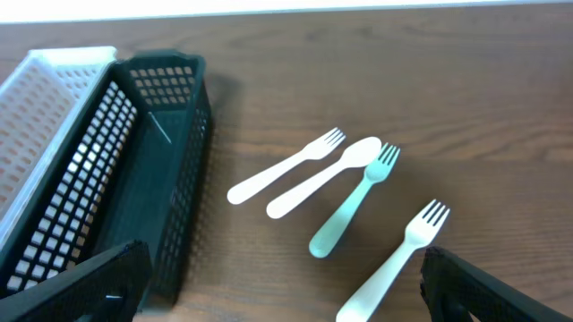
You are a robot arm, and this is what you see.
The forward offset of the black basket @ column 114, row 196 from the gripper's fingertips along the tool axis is 223 mm.
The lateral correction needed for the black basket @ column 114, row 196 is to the left.
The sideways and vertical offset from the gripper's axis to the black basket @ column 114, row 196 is 205 mm left and 112 mm down.
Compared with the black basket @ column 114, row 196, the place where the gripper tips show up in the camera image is lower.
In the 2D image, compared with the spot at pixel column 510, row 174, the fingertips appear lower.
